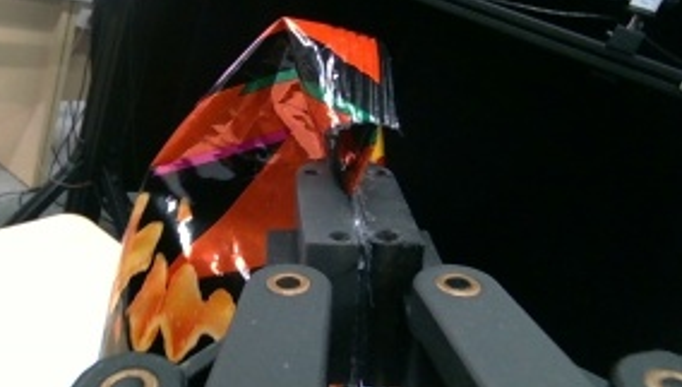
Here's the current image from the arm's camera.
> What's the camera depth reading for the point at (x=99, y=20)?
Around 1322 millimetres
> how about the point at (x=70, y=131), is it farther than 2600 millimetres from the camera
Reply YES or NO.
NO
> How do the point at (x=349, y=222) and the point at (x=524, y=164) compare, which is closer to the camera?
The point at (x=349, y=222)
